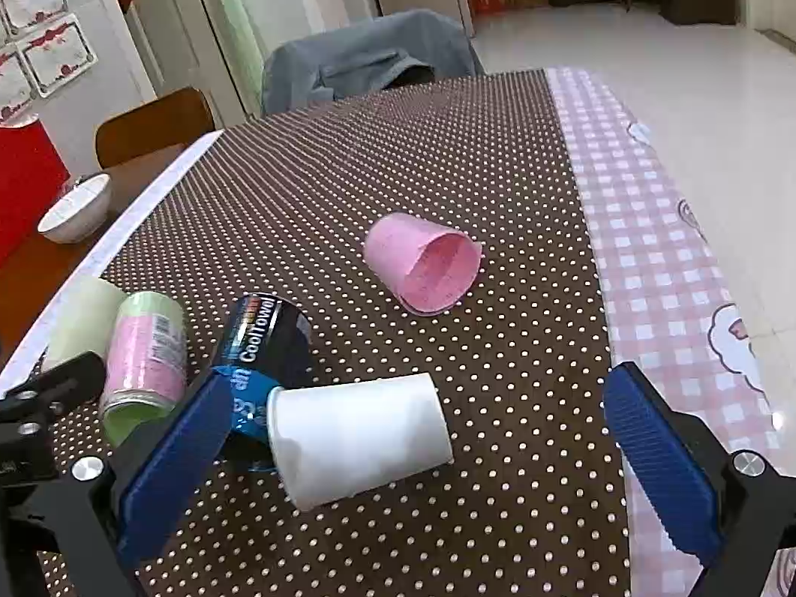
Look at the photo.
Question: Destination is the pink cup at x=424, y=265. Moving the white cup at x=357, y=437 there: closer to the camera or farther from the camera?
Answer: farther

Question: To land on the pink cup at x=424, y=265, should the white cup at x=357, y=437 move up or down on screen?
Answer: up

Question: Is the pink cup at x=424, y=265 too wide to be grasped by fingers that can open only to 0.044 m?
Answer: Yep.

